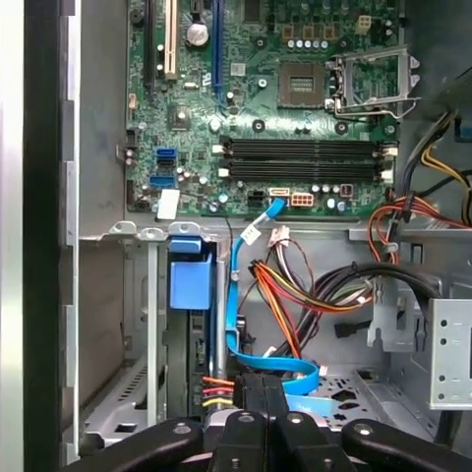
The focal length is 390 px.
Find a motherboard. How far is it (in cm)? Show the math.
Pixel: (261, 100)
Edge pixels: (127, 109), (397, 109)
Size in pixels = 397 - 127 = 270 px
Actual size ≈ 24.2 cm
Distance = focal length × actual size / size in pixels = 390 × 24.2 / 270 = 35.0 cm
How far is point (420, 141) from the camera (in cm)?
36.0
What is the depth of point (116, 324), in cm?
34.7
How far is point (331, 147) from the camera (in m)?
0.348
